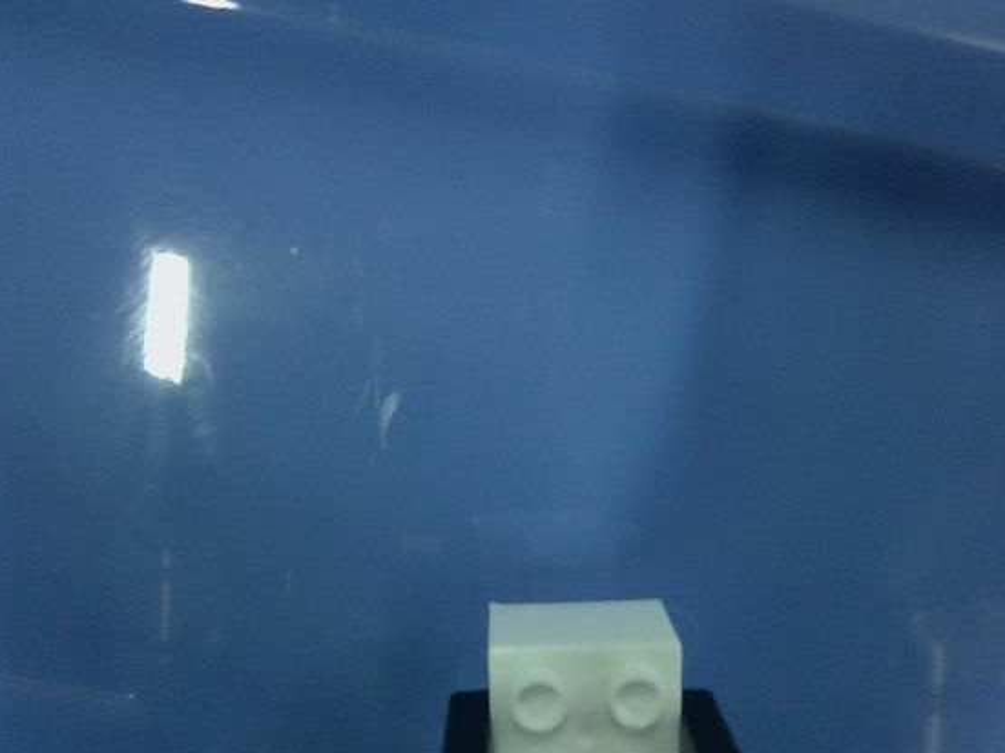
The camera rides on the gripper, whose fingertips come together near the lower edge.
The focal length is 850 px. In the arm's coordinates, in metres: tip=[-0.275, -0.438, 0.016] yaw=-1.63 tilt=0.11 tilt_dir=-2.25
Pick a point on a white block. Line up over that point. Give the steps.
White block: pixel (582, 701)
Where the gripper would land: (562, 687)
Error right in the image ~ -0.002 m
Error up in the image ~ 0.019 m
Image right, in the arm's axes = (cos(yaw), sin(yaw)) = (cos(-1.63), sin(-1.63)) = (-0.059, -0.998)
Image up, in the arm's axes = (-sin(yaw), cos(yaw)) = (0.998, -0.059)
Move = error right * image right + error up * image up = -0.002 * (-0.059, -0.998) + 0.019 * (0.998, -0.059) = (0.019, 0.001) m
Target = tip + move = (-0.275, -0.438) + (0.019, 0.001) = (-0.256, -0.437) m
Length of the move = sqrt(0.019**2 + 0.001**2) = 0.019 m
Lined up to begin with (within 0.02 m)? 0.019 < 0.02, so yes
